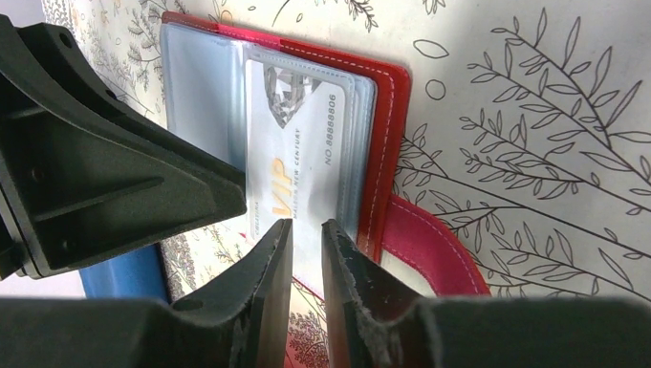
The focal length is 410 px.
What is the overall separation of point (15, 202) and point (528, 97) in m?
0.172

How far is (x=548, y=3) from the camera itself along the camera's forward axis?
3.62 inches

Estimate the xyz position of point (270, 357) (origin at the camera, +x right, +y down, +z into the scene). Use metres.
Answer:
(-0.010, 0.032, 0.076)

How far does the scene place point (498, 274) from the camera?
0.390 feet

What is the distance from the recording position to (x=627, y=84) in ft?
0.282

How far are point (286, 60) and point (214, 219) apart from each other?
7.2 cm

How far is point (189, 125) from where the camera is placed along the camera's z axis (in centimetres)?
21.5

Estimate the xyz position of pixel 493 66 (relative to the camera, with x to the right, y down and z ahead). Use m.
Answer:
(0.042, -0.029, 0.104)

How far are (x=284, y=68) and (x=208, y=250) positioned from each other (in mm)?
156

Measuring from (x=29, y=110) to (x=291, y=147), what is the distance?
0.099 meters

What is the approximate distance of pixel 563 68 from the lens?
0.093 meters

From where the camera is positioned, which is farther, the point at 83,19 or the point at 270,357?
the point at 83,19

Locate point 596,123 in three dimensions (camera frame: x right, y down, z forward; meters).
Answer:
(0.059, -0.013, 0.092)

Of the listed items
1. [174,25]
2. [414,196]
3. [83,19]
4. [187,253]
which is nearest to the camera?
[414,196]

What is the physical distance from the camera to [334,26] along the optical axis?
0.452ft

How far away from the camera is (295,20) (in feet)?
0.493

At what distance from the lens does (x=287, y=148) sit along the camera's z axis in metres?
0.158

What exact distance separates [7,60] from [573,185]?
0.592 feet

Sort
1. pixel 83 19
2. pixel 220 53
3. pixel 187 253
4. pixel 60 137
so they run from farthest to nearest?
pixel 83 19
pixel 187 253
pixel 220 53
pixel 60 137

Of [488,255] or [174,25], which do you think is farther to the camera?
[174,25]

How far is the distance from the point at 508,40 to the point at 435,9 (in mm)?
22

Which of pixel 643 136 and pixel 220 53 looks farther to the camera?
pixel 220 53

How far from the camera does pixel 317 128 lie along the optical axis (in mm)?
143
